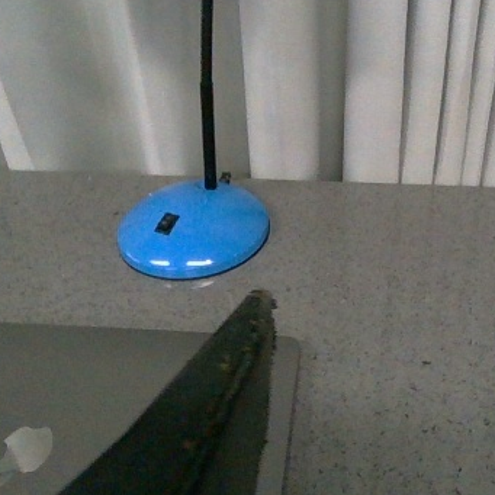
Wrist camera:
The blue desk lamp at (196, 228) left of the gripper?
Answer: yes
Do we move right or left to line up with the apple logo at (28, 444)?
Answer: The apple logo at (28, 444)? left.
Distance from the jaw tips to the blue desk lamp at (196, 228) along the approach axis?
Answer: Around 343 mm to go.
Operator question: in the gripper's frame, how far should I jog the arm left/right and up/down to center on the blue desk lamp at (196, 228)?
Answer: It's 125 mm left and 226 mm down.
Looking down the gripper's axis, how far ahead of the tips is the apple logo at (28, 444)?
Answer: Approximately 144 mm.
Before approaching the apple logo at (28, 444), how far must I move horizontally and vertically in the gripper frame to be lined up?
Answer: Go 191 mm left and 247 mm down.
